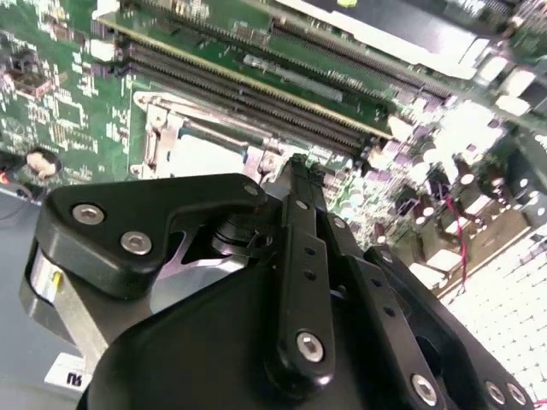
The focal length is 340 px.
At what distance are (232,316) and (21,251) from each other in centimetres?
23.3

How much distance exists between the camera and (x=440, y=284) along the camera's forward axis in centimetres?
21.0

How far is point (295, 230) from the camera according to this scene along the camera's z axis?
97mm

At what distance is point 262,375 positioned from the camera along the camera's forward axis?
61 millimetres

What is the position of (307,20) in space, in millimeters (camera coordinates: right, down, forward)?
(9, -49, 90)

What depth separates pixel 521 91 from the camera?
9.8cm

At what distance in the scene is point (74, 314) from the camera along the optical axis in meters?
0.069

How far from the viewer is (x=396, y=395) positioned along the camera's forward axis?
6.2 cm

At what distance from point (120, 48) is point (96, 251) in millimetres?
134

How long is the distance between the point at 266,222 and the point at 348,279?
0.106ft

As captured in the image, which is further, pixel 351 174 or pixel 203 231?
pixel 351 174

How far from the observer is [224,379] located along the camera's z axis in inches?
2.26

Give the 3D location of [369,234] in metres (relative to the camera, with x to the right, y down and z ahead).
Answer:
(0.067, 0.022, 0.234)

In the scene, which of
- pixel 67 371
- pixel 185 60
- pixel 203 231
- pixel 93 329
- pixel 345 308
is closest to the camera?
pixel 93 329

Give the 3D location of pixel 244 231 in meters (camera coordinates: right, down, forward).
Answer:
(-0.008, 0.009, 0.106)

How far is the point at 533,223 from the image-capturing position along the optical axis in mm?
163

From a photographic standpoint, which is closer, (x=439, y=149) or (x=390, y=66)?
(x=390, y=66)

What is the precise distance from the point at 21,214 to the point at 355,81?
0.832ft

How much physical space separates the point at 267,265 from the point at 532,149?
14.9 centimetres

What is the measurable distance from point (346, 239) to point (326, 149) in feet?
0.281

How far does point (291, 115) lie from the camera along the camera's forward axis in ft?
0.597

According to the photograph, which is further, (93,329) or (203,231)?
(203,231)

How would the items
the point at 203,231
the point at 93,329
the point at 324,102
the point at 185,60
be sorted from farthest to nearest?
1. the point at 185,60
2. the point at 324,102
3. the point at 203,231
4. the point at 93,329
